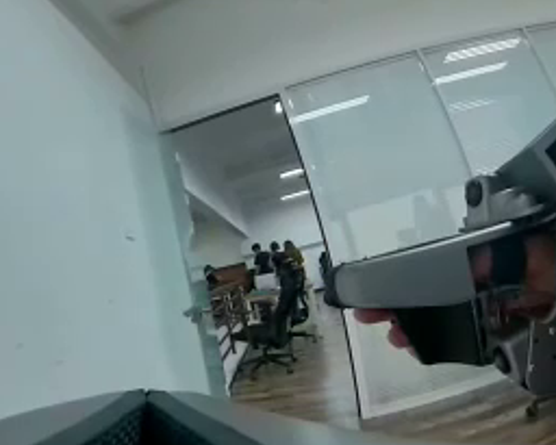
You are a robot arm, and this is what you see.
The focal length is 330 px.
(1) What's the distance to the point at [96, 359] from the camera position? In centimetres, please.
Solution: 90.4 centimetres
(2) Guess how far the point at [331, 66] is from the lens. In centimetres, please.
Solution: 246.8 centimetres
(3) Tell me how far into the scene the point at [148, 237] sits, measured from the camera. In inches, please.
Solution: 64.3 inches
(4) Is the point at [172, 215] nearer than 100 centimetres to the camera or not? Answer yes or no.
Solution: no
